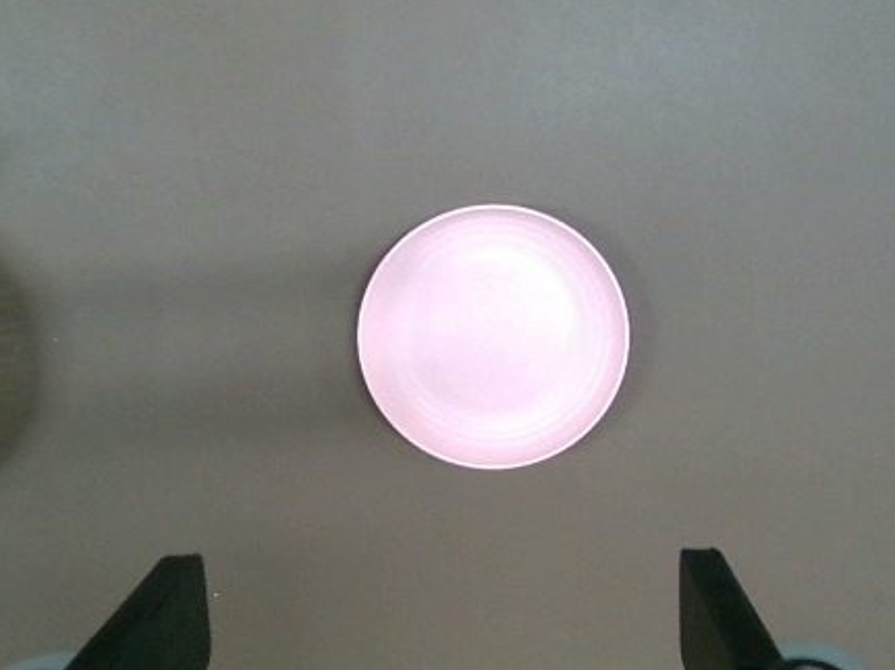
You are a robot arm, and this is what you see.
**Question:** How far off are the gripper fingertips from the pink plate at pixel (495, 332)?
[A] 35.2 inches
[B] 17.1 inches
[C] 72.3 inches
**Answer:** B

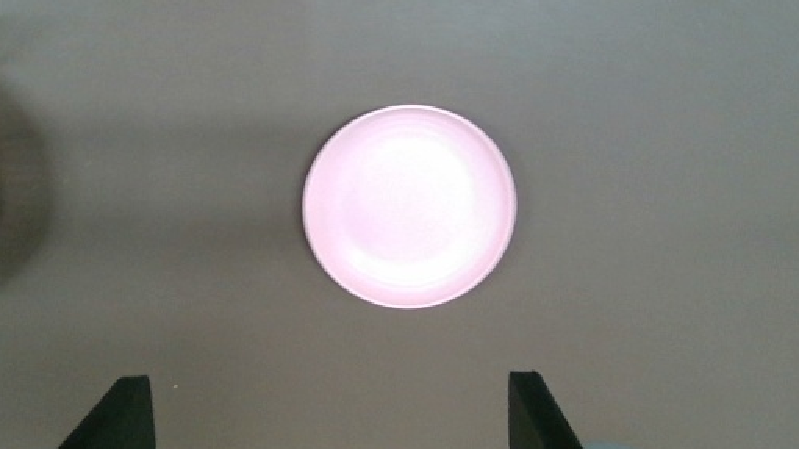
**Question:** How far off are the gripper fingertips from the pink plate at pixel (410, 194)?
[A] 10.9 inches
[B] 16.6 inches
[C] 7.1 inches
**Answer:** B

